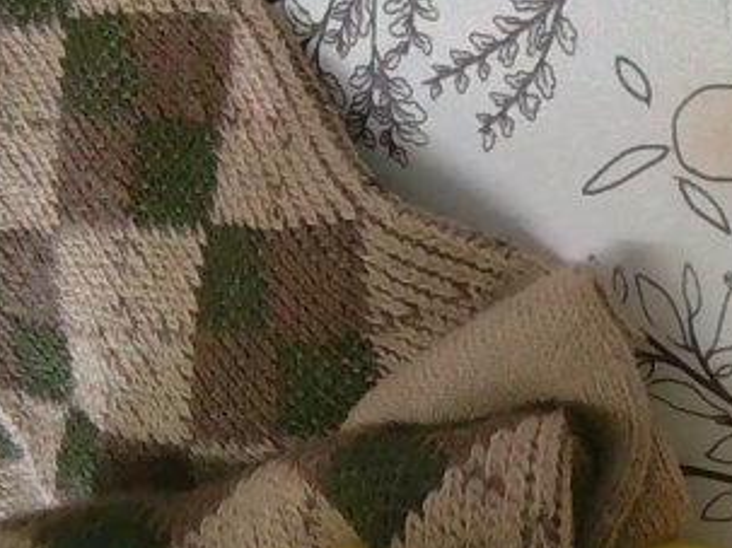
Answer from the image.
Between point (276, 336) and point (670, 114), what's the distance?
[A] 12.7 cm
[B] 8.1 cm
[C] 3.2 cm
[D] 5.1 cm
D
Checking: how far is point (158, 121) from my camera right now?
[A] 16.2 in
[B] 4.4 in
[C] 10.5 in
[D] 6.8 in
B
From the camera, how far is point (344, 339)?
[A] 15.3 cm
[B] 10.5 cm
B
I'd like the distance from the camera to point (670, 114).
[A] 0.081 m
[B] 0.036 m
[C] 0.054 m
A
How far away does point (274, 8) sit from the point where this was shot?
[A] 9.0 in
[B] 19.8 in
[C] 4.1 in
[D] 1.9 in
C
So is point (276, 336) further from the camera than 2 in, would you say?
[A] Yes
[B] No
A
